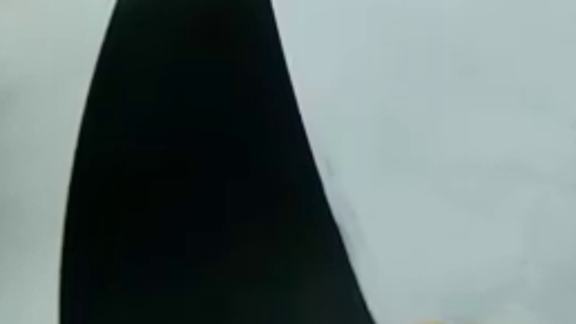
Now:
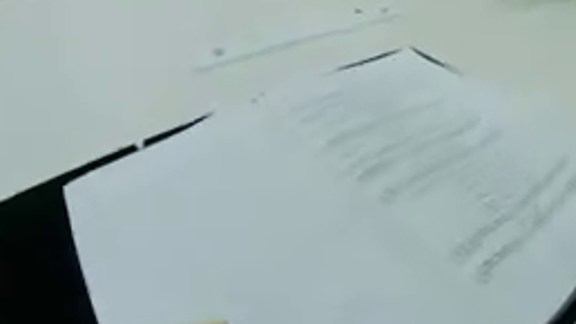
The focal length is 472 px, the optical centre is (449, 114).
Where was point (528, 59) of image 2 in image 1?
out of view
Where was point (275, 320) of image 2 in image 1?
[541, 93]
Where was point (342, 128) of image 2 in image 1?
out of view
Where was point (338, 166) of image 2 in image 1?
out of view
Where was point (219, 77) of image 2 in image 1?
out of view
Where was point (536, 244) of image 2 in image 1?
out of view
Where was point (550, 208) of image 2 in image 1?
out of view
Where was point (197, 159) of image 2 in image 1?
out of view
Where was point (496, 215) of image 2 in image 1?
out of view
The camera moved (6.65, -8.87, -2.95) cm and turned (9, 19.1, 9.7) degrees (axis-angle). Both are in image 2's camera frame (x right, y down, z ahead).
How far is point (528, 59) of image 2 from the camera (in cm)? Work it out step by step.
Same point in image 1: out of view, so can't triangulate
Estimated depth ≈ 53.7 cm
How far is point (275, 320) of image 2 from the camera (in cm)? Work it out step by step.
Same point in image 1: (541, 93)
Lens distortion: too large to triangulate
Estimated depth ≈ 22.1 cm
